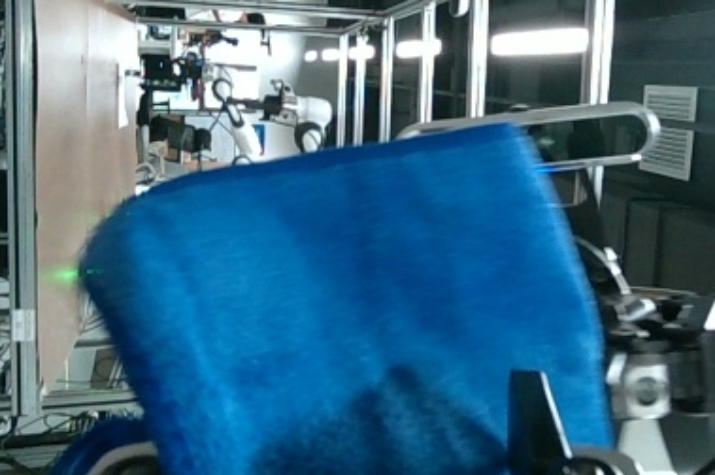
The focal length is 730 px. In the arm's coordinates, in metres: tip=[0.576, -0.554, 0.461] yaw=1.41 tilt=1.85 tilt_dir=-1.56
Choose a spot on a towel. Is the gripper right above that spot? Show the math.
Towel: at (366, 355)
Where the gripper would land: left of the image
Gap right in the image ≈ 0.021 m
Gap up in the image ≈ -0.022 m
Image right, in the arm's axes = (cos(yaw), sin(yaw)) = (cos(1.41), sin(1.41)) = (0.160, 0.987)
Image up, in the arm's axes = (-sin(yaw), cos(yaw)) = (-0.987, 0.160)
Move = gap right * image right + gap up * image up = 0.021 * (0.160, 0.987) + (-0.022) * (-0.987, 0.160) = (0.025, 0.017) m
New position = tip + move = (0.576, -0.554) + (0.025, 0.017) = (0.601, -0.537) m
Distance to move = sqrt(0.025^2 + 0.017^2) = 0.030 m
Lined up (within 0.02 m)? 0.030 >= 0.02, so no
